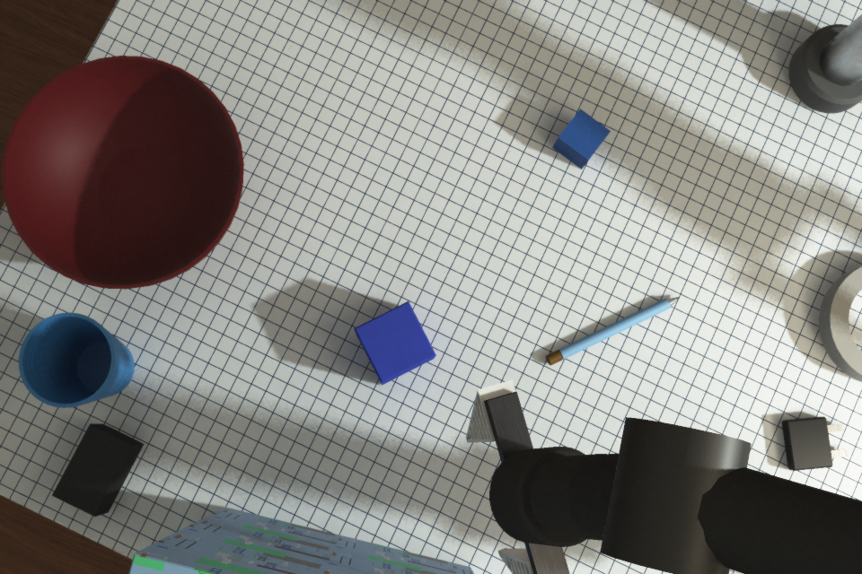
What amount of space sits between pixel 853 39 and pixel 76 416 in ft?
2.377

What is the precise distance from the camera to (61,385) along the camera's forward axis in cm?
84.0

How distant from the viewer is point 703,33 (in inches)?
37.52

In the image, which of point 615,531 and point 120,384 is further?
point 120,384

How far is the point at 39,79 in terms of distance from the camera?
5.212 ft

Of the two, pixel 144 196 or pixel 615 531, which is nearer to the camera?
pixel 615 531

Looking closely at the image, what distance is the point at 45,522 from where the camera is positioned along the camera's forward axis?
1.502 meters

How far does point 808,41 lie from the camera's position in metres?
0.922

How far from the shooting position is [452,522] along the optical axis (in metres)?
0.885

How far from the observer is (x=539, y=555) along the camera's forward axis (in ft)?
2.126

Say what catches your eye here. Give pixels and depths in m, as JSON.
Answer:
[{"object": "cup", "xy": [74, 361], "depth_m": 0.879}, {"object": "cube", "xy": [581, 139], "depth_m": 0.901}]

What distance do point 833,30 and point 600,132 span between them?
23.2cm

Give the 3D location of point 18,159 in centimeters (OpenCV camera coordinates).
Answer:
(-34.0, -10.6, 85.2)

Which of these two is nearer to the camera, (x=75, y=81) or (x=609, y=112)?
(x=75, y=81)

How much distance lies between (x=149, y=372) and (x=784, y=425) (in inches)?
21.80

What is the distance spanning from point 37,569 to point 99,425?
0.757 metres

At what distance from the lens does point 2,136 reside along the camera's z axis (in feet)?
5.166

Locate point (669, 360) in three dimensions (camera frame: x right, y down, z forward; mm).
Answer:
(210, 65, 912)
